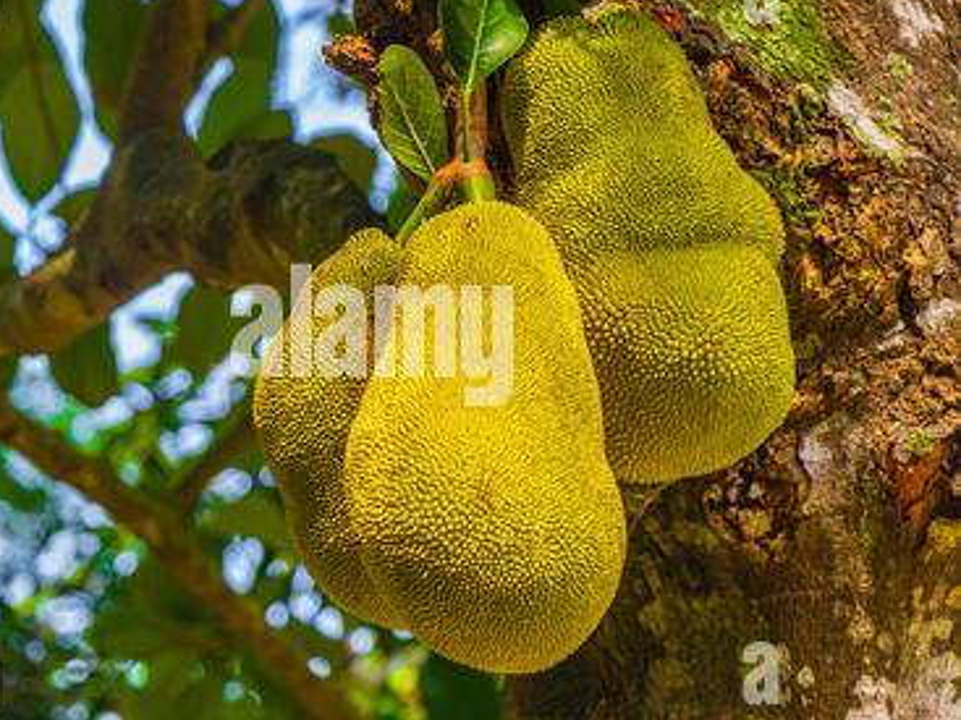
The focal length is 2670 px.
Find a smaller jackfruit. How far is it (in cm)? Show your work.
Pixel: (496, 467)
Edge pixels: (480, 205), (496, 671)
Apparent span = sqrt((496 - 480)**2 + (671 - 205)**2) = 466 px
Physical span ~ 33.4 cm
Distance = focal length * physical span / apparent span = 2670 * 33.4 / 466 = 191.4 cm
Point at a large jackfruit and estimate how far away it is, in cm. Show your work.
Pixel: (655, 242)
Edge pixels: (577, 22), (729, 462)
Apparent span = sqrt((729 - 577)**2 + (462 - 22)**2) = 466 px
Physical span ~ 35.6 cm
Distance = focal length * physical span / apparent span = 2670 * 35.6 / 466 = 204.0 cm
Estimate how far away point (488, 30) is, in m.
2.146
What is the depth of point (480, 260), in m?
1.997
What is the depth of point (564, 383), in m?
1.951
